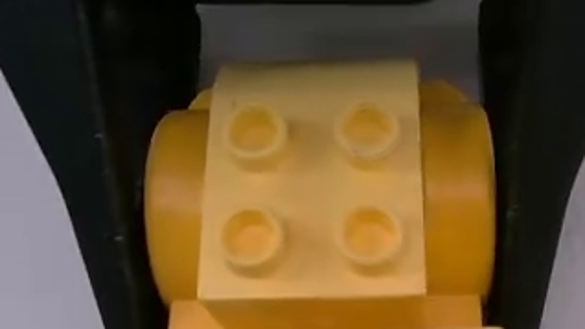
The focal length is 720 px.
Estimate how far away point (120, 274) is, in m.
0.114
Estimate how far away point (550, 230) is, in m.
0.107
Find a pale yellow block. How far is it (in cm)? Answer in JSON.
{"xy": [313, 239], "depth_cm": 9.3}
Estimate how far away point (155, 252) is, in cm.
10.1
